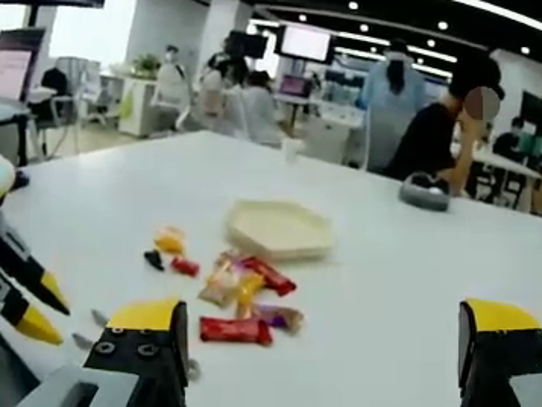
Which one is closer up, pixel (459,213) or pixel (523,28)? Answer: Pixel (459,213).
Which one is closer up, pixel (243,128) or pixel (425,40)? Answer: Pixel (243,128).
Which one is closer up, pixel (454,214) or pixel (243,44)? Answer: Pixel (454,214).
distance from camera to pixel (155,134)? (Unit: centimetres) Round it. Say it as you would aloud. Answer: Four hundred two centimetres.
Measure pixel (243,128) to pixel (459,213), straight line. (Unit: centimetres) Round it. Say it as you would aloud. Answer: One hundred sixty-nine centimetres.
